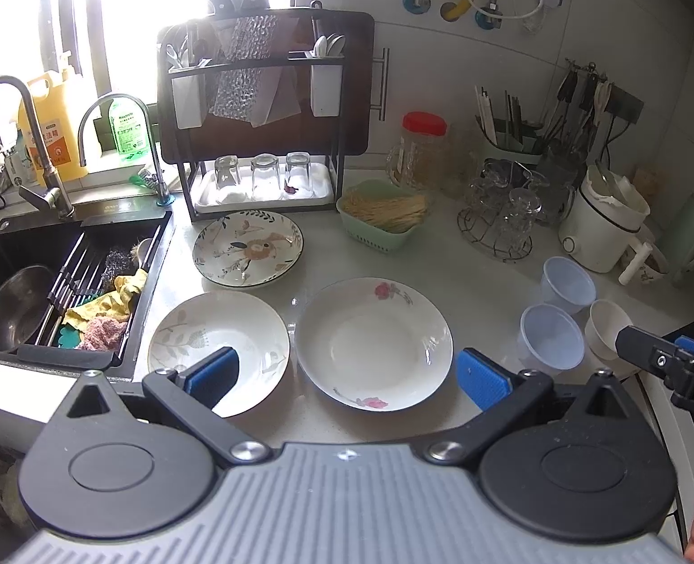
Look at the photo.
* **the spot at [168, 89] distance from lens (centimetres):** 41
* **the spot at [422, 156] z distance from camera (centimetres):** 61
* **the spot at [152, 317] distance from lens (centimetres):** 45
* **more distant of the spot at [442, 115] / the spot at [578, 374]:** spot at [442, 115]
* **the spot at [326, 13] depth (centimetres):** 41
